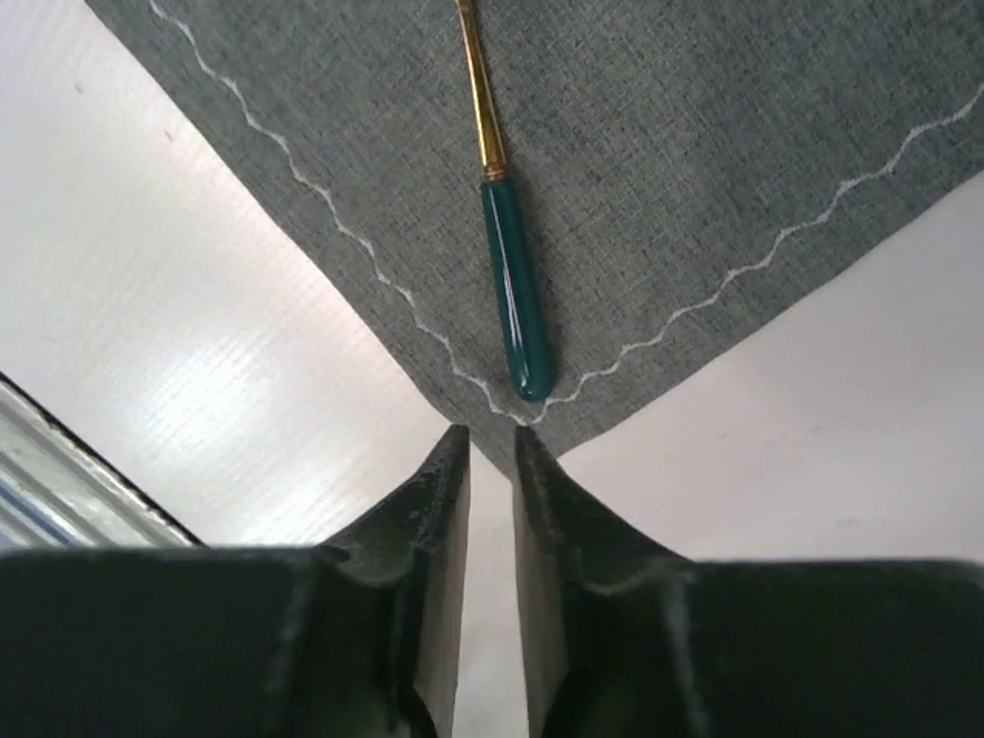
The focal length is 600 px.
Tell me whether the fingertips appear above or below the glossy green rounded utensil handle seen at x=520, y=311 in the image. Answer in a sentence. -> The fingertips appear below the glossy green rounded utensil handle seen at x=520, y=311 in the image.
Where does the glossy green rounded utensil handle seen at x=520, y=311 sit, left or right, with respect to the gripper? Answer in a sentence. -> To bring the tool in line with the glossy green rounded utensil handle seen at x=520, y=311, nudge it right.
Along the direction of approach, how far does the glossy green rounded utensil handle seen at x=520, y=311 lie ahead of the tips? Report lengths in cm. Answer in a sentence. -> The remaining forward travel before the fingers are even with the glossy green rounded utensil handle seen at x=520, y=311 is 7 cm.
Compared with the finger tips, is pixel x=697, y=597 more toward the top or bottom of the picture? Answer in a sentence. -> Pixel x=697, y=597 is closer to the bottom edge than the finger tips.
